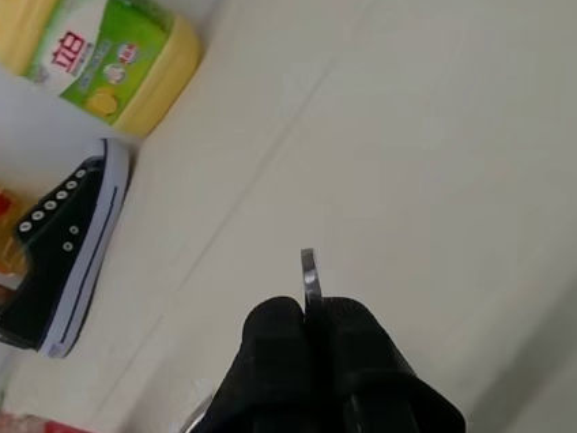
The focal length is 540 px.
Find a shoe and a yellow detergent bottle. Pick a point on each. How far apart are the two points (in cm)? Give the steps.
Shoe: at (63, 234), depth ≈ 55.9 cm
Yellow detergent bottle: at (70, 27), depth ≈ 52.5 cm
Offset across the image ≈ 20.4 cm
Depth offset = 55.9 − 52.5 = 3.4 cm
Straight-line distance = √(offset across the image² + depth offset²) = √(20.4² + 3.4²) = 20.7 cm
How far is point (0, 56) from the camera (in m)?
0.56
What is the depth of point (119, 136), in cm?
68.0
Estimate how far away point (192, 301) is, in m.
0.33
